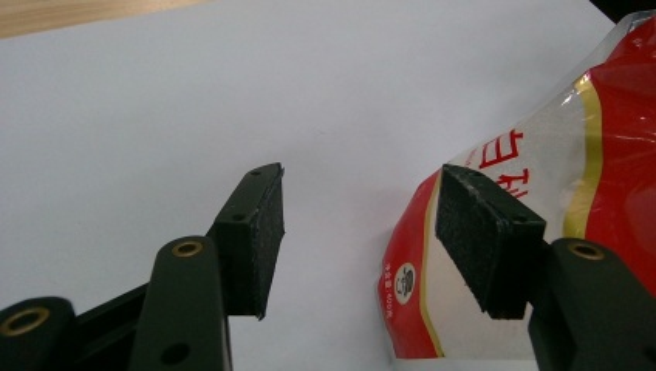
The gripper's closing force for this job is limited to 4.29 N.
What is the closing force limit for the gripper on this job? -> The closing force limit is 4.29 N.
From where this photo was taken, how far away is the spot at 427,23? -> 36.8 centimeters
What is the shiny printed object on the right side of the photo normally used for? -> Packaging and holding a product
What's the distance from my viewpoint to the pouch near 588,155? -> 12.2 centimeters
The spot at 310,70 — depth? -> 29.1 centimeters
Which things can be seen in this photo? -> A red and white plastic packet, two black gripper jaws, a white surface and a strip of wood-coloured surface are in view.
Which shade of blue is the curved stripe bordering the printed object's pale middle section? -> The stripe isn't blue; it is a yellow-gold colour.
